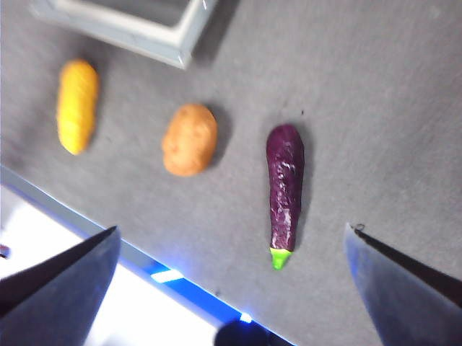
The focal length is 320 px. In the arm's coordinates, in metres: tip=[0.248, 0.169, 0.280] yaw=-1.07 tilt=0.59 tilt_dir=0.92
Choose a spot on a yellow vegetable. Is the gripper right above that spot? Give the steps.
Yellow vegetable: at (77, 96)
Going straight down, the gripper lands at: (293, 230)
Gap right in the picture ≈ -0.292 m
Gap up in the picture ≈ 0.179 m
Picture right, in the arm's axes = (cos(yaw), sin(yaw)) = (cos(-1.07), sin(-1.07)) = (0.480, -0.877)
Picture up, in the arm's axes = (-sin(yaw), cos(yaw)) = (0.877, 0.480)
Move = gap right · picture right + gap up · picture up = -0.292 · (0.480, -0.877) + 0.179 · (0.877, 0.480) = (0.017, 0.342) m
Goal = tip + move = (0.248, 0.169) + (0.017, 0.342) = (0.265, 0.511) m
Distance to move = √(0.017² + 0.342²) = 0.342 m
Lined up (within 0.02 m)? 0.342 ≥ 0.02, so no
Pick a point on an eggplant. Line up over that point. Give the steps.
Eggplant: at (284, 144)
Going straight down, the gripper lands at: (293, 230)
Gap right in the picture ≈ -0.004 m
Gap up in the picture ≈ 0.096 m
Picture right, in the arm's axes = (cos(yaw), sin(yaw)) = (cos(-1.07), sin(-1.07)) = (0.480, -0.877)
Picture up, in the arm's axes = (-sin(yaw), cos(yaw)) = (0.877, 0.480)
Move = gap right · picture right + gap up · picture up = -0.004 · (0.480, -0.877) + 0.096 · (0.877, 0.480) = (0.082, 0.050) m
Goal = tip + move = (0.248, 0.169) + (0.082, 0.050) = (0.330, 0.219) m
Distance to move = √(0.082² + 0.050²) = 0.096 m
Lined up before the move (within 0.02 m)? 0.096 ≥ 0.02, so no
